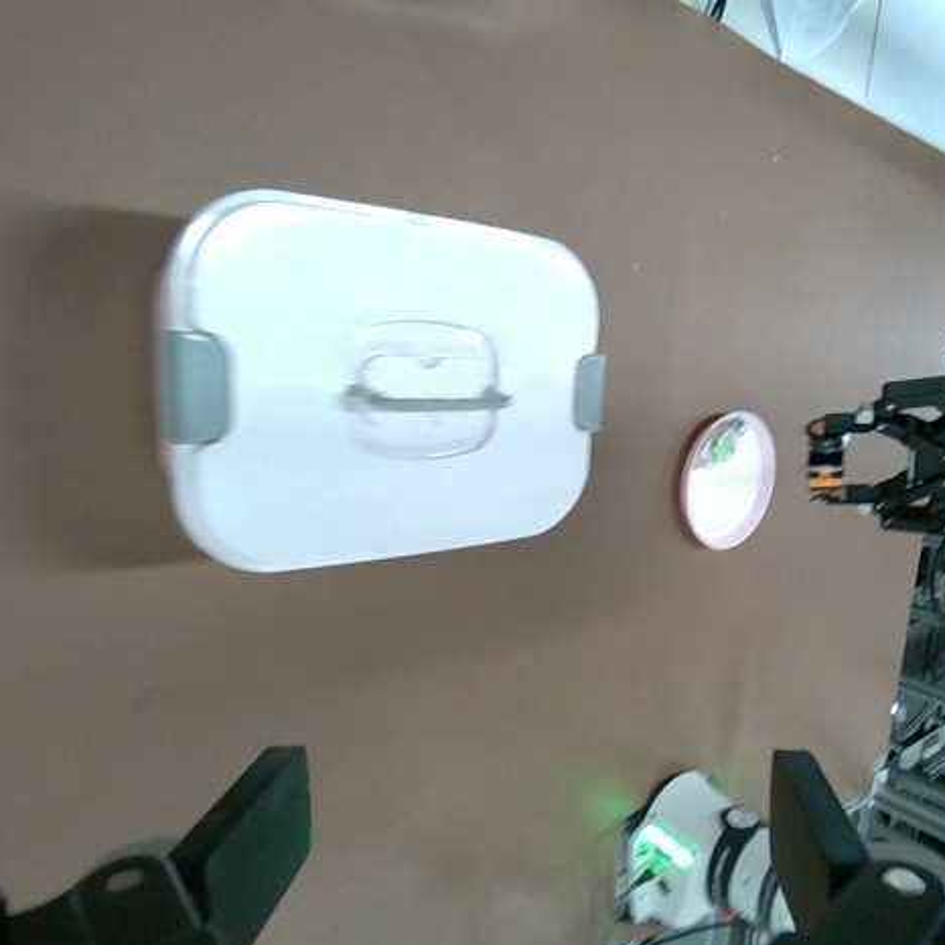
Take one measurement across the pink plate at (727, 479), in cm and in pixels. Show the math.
Actual size ≈ 18.3 cm
Opposite edges: (728, 414), (728, 548)
Apparent size = 548 − 414 = 134 px
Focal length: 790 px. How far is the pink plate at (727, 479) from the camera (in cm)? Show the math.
Distance = focal length × actual size / apparent size = 790 × 18.3 / 134 = 107.9 cm
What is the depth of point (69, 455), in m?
0.55
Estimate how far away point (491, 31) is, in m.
0.71
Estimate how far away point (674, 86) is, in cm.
87.1
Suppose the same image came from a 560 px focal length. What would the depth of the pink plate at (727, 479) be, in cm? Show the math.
Distance = focal length × actual size / apparent size = 560 × 18.3 / 134 = 76.5 cm
